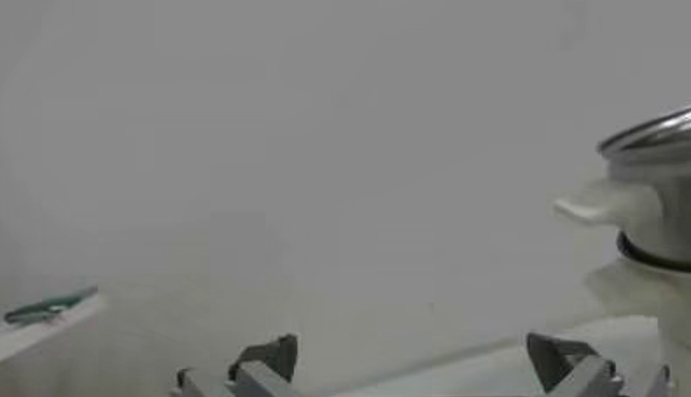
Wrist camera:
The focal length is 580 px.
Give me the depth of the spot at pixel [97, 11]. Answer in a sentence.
The spot at pixel [97, 11] lies at roughly 724 mm from the camera.
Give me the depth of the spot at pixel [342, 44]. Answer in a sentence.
The spot at pixel [342, 44] lies at roughly 677 mm from the camera.
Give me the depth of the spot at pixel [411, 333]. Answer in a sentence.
The spot at pixel [411, 333] lies at roughly 702 mm from the camera.
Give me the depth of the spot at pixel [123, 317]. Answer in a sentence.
The spot at pixel [123, 317] lies at roughly 761 mm from the camera.
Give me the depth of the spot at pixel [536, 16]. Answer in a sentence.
The spot at pixel [536, 16] lies at roughly 636 mm from the camera.
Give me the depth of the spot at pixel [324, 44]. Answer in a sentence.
The spot at pixel [324, 44] lies at roughly 680 mm from the camera.
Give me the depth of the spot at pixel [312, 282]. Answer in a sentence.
From the lens, the spot at pixel [312, 282] is about 714 mm away.
